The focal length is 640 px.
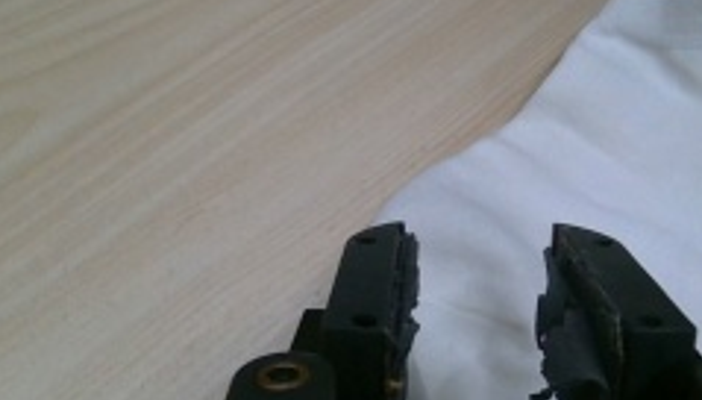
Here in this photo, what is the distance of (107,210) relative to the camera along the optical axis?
174 mm

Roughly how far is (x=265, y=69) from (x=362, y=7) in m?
0.04

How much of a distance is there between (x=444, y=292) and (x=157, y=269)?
0.07 metres

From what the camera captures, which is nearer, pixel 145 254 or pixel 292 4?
pixel 145 254

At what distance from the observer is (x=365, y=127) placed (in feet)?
0.63

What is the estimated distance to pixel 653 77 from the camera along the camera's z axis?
200 millimetres

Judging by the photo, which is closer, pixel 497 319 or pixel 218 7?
pixel 497 319

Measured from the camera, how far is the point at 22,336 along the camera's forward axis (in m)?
0.15

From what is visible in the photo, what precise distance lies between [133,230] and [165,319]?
1.09 inches

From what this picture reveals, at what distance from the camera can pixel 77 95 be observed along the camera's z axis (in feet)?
0.65

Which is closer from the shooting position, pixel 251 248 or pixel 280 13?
pixel 251 248

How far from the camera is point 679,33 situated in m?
0.21

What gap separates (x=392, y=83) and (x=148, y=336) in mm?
105

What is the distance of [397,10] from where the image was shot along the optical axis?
226 mm

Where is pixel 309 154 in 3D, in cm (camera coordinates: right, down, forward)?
(-1.1, -1.3, 18.6)

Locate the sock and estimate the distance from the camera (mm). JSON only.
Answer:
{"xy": [668, 160], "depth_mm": 187}

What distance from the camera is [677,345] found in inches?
2.73

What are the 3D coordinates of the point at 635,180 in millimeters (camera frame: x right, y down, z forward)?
(84, -6, 181)
